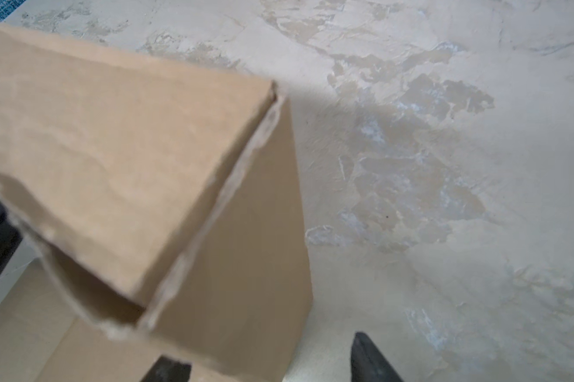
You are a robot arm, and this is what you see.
**Is the tool tip left of the cardboard at (x=133, y=155)? Answer in JSON.**
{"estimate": false}

**Up or down, going by the wrist camera, to point the end effector at the cardboard at (x=133, y=155)? Answer in JSON.**
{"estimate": "up"}

**Tell me the distance from the camera to the cardboard at (x=133, y=155). (in cm) Answer in JSON.**
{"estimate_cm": 5.8}

